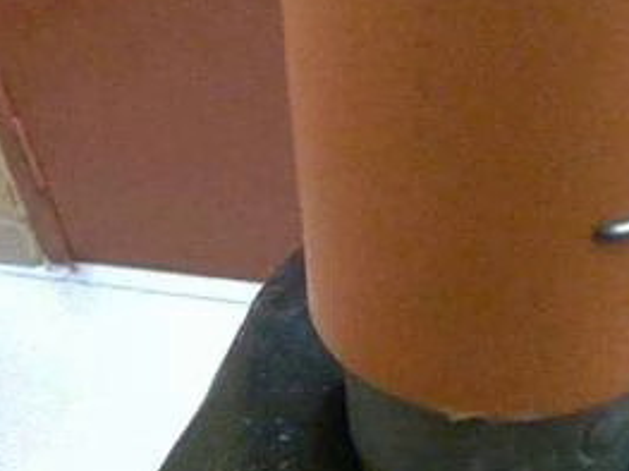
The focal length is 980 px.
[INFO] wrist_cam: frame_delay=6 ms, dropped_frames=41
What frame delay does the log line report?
6 ms
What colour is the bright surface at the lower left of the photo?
White
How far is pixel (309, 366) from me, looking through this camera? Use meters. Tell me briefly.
Depth: 0.071 meters.
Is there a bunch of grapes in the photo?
No
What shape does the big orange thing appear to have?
It looks rounded, like part of a cylinder.
